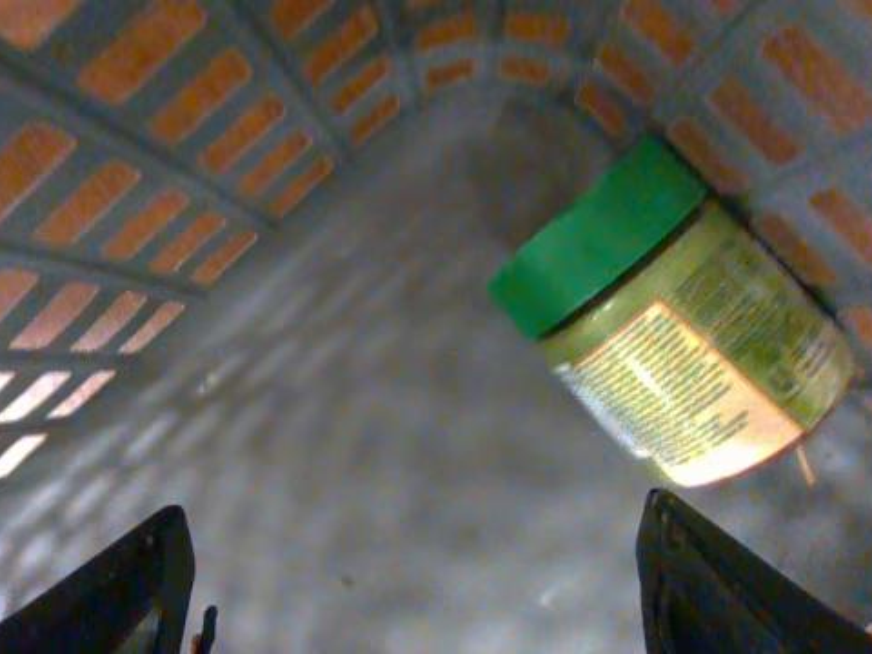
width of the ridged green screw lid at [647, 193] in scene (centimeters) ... 2.1
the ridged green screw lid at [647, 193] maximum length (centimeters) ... 6.0
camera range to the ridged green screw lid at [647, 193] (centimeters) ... 14.9
